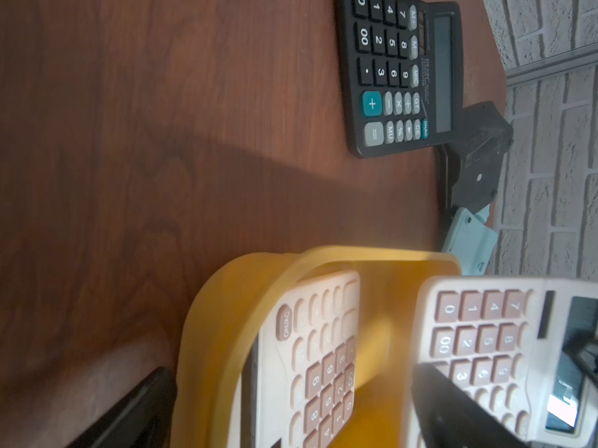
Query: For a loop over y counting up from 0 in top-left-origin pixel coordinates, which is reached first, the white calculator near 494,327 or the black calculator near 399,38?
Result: The black calculator.
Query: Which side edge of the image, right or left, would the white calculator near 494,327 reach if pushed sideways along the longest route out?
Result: Left.
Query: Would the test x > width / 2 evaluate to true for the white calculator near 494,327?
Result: Yes.
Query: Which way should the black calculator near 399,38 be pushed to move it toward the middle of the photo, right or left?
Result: Left.
